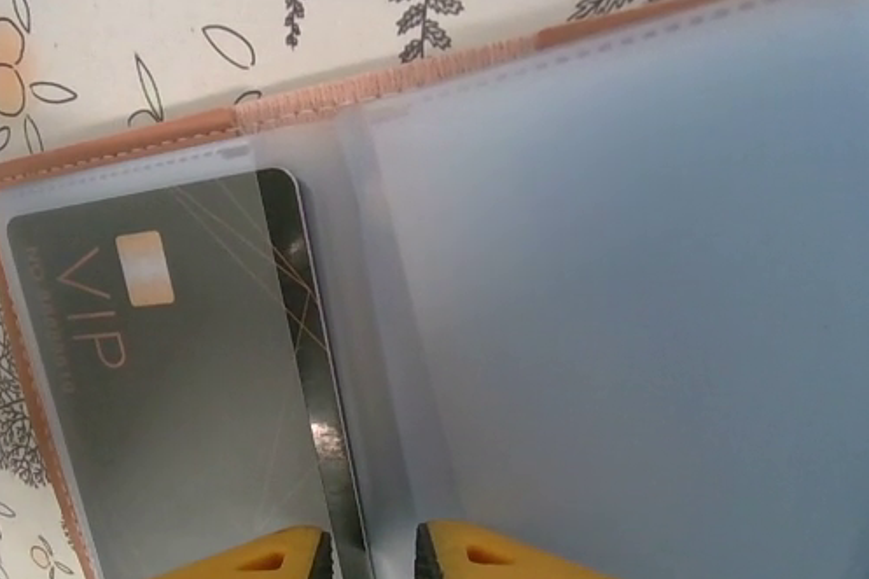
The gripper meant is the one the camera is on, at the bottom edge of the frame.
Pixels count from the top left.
Distance between end-effector fingertips and the card holder located at column 649, row 291 in inches?

2.0 inches

How far apart are the jaw tips and the dark card located at column 159, row 396 in inches?

1.8 inches

